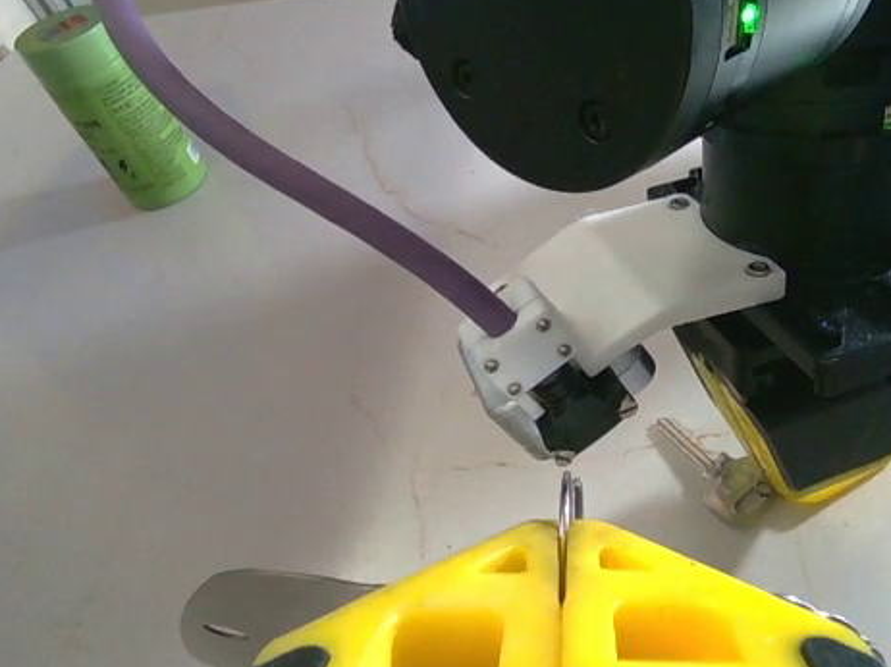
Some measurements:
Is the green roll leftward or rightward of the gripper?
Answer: left
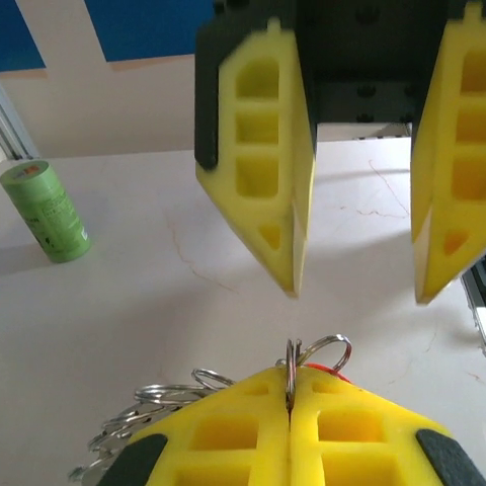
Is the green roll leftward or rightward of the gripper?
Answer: left
